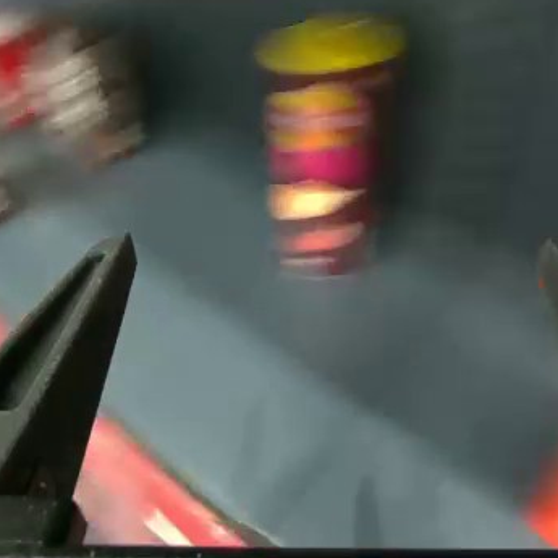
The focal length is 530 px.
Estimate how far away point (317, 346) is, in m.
0.443
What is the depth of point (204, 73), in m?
0.561
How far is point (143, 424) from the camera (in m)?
0.397
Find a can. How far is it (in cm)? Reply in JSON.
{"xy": [325, 57], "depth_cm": 37.1}
